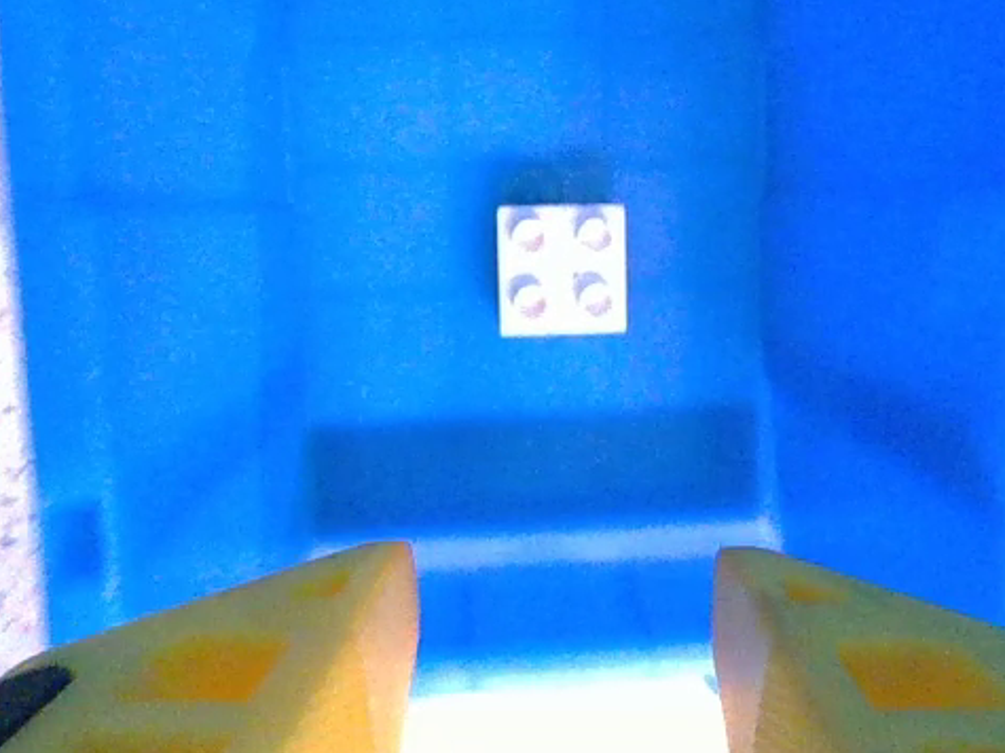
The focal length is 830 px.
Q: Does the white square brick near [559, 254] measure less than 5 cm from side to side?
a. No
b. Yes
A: b
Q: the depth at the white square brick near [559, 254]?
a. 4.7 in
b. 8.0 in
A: b
